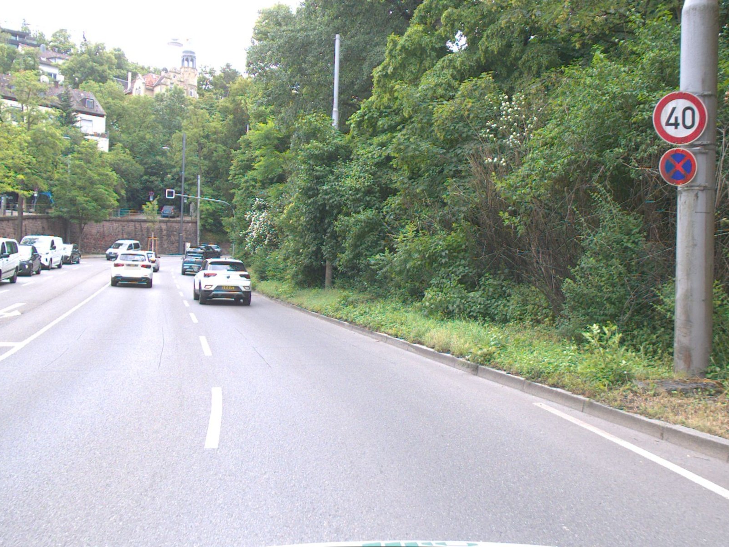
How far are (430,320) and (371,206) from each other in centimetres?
734

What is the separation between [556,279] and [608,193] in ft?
6.63

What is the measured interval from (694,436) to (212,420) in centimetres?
452

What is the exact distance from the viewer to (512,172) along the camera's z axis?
14650 millimetres

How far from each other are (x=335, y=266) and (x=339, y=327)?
7.94 metres

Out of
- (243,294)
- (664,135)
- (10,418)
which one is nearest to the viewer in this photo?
(10,418)

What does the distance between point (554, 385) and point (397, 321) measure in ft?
24.1

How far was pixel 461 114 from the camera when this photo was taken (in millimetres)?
16937

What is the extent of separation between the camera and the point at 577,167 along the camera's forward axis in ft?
39.1

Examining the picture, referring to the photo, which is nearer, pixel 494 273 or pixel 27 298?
pixel 494 273

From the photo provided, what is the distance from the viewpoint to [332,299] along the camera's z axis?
23161 mm

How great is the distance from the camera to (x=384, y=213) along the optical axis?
24.0 meters

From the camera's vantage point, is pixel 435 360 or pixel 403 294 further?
pixel 403 294

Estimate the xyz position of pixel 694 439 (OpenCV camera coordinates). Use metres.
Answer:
(2.85, 1.37, 6.30)

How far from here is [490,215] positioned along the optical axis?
1521 centimetres

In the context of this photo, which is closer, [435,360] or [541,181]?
[435,360]

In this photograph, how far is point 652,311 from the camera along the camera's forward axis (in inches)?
404

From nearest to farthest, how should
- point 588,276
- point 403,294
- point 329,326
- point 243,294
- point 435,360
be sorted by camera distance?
point 588,276 < point 435,360 < point 329,326 < point 403,294 < point 243,294

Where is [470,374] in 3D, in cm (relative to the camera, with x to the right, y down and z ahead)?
(153, 140, 1061)

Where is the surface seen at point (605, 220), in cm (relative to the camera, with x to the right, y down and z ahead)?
(368, -77, 1114)

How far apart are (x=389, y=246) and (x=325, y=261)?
6.40 metres

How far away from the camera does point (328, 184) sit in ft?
78.7

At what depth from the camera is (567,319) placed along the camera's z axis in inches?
435
